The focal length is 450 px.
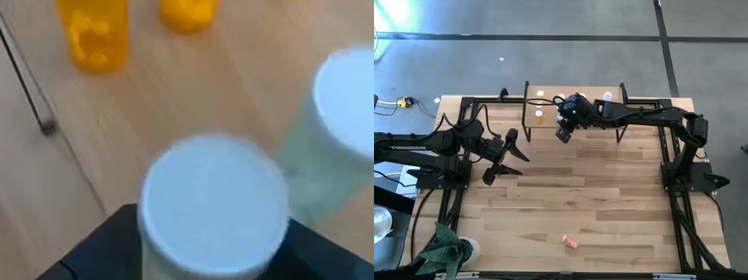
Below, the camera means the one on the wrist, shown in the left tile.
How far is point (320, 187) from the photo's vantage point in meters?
0.115

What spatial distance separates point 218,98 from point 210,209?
89mm

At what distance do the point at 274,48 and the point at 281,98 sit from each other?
0.072 feet

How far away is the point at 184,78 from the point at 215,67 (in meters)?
0.012

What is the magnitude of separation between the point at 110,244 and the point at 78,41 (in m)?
0.089

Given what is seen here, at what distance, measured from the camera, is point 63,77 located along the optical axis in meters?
0.160

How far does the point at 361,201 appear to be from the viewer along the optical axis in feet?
0.490

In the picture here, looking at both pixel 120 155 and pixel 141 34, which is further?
pixel 141 34

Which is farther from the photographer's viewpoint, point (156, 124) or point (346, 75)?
point (156, 124)

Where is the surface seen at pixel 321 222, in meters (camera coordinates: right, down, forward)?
(0.042, 0.026, 0.145)

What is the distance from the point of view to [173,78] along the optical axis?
163mm

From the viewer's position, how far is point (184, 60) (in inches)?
6.58

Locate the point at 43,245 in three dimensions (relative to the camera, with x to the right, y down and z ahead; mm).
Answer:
(-89, 66, 275)

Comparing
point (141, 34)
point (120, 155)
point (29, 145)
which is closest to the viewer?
point (120, 155)

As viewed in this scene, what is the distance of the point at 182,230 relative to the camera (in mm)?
74

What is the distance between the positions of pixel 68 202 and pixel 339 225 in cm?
19.1

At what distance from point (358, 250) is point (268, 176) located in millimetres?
77

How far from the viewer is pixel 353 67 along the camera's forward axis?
0.312 ft

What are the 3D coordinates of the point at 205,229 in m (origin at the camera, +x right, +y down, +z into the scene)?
(0.003, 0.015, 0.075)

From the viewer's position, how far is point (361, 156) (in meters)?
0.088

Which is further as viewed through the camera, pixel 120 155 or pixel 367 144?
pixel 120 155

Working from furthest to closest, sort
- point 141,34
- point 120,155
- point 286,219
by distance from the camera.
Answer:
point 141,34, point 120,155, point 286,219

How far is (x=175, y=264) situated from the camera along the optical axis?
0.236 feet
